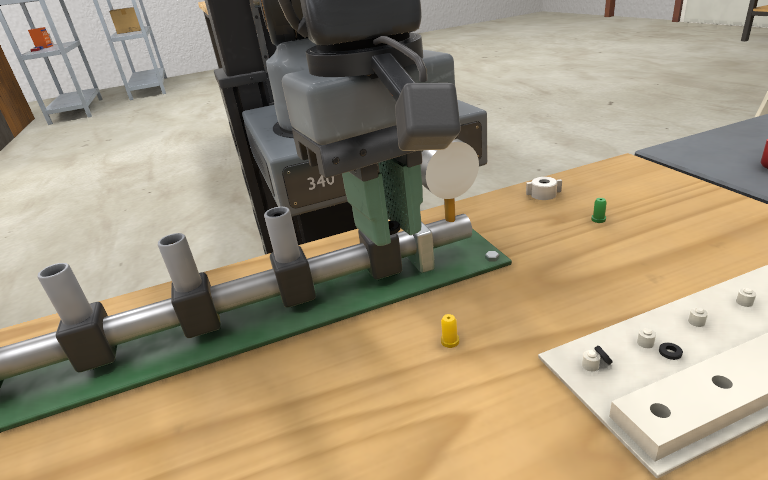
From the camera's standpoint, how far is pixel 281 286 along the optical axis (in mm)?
422

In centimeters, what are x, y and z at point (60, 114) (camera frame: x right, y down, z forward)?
(-373.1, -144.7, 564.1)

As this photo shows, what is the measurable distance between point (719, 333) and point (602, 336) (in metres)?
0.083

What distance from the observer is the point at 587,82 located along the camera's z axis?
4244mm

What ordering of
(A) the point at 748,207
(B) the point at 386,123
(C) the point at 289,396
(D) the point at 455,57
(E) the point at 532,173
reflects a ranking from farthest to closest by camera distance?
(D) the point at 455,57 > (E) the point at 532,173 > (A) the point at 748,207 > (C) the point at 289,396 > (B) the point at 386,123

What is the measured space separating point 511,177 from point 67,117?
5.146 meters

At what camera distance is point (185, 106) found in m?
5.250

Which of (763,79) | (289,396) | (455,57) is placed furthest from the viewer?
(455,57)

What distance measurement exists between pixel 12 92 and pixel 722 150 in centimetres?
644.7

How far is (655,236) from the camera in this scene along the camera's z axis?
0.494 m

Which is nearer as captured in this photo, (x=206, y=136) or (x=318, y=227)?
(x=318, y=227)

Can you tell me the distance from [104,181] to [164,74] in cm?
420.6

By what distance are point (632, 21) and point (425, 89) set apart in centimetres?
788.9

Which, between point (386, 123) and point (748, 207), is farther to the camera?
point (748, 207)

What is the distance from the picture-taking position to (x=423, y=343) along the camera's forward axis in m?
0.397

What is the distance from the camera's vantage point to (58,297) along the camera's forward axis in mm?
365

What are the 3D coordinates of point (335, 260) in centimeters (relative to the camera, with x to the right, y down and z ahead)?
(-4.4, 1.8, 44.1)

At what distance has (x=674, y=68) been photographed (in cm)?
431.8

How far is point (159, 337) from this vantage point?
43.3 cm

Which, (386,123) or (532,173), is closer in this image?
(386,123)

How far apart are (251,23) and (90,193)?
3024mm

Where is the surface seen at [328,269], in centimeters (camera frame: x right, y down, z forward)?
(-5.0, 2.6, 43.8)

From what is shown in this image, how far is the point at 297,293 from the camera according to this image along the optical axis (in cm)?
43.0
